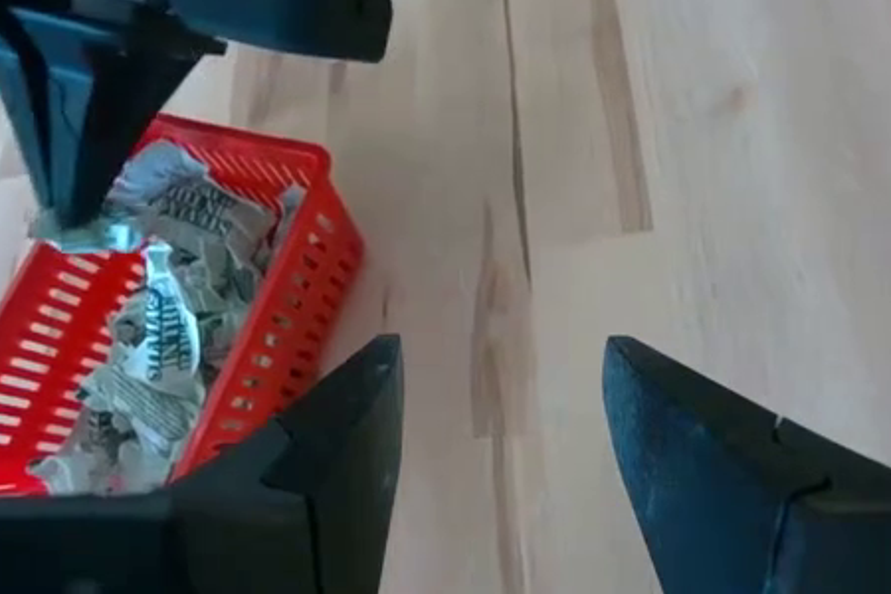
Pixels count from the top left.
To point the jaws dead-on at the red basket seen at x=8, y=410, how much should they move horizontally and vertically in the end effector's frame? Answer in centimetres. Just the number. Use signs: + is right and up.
(-17.2, -7.9)

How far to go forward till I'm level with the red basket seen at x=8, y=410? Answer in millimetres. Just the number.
102

